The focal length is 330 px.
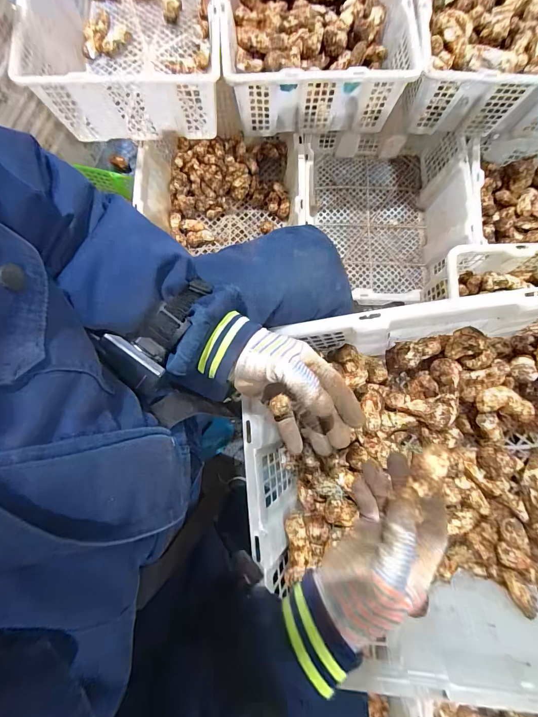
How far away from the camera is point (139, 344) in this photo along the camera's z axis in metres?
0.319

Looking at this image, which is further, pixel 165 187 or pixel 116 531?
pixel 165 187

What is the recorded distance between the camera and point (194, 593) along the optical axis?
12.90 inches

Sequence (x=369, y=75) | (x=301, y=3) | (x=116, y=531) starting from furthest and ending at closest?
(x=301, y=3), (x=369, y=75), (x=116, y=531)

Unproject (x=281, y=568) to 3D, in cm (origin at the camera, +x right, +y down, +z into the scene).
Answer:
(1.6, 24.1, 42.6)

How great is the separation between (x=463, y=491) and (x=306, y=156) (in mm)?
671

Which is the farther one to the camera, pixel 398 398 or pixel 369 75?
pixel 369 75

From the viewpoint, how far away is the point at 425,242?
2.638 feet

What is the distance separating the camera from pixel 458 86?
53.3 centimetres

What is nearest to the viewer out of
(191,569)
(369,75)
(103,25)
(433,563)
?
(433,563)

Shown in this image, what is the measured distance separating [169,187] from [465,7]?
2.390ft

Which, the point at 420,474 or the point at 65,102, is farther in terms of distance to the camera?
the point at 65,102

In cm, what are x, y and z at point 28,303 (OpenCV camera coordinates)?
(-12.6, -3.1, 17.6)

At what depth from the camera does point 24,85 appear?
1.685ft

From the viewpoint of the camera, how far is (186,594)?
1.073ft

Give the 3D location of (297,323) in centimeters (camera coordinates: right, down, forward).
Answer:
(3.4, -4.5, 38.4)

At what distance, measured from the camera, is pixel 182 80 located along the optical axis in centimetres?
51.5

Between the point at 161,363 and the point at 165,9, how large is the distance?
840 millimetres

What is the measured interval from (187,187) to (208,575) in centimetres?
80.0

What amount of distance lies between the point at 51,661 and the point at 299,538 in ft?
0.963

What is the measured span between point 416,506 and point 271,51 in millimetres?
759

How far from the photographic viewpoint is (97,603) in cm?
18.2

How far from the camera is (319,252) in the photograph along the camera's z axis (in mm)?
357
